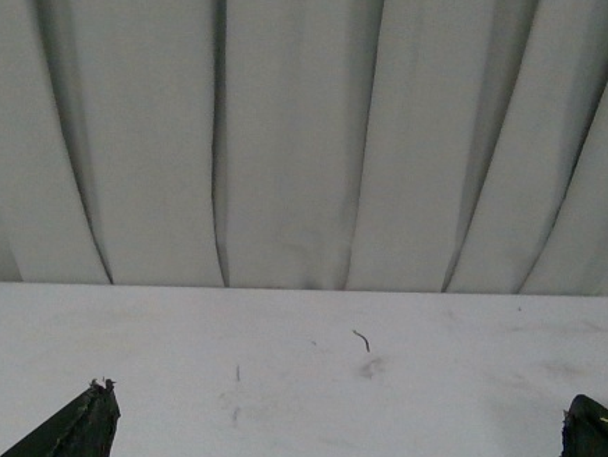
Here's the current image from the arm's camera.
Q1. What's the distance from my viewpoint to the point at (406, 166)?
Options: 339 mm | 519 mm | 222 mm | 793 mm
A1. 519 mm

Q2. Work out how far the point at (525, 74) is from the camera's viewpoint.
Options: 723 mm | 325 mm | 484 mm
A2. 484 mm

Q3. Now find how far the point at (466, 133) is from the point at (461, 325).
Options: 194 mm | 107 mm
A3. 194 mm

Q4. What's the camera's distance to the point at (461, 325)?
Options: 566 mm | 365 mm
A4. 566 mm

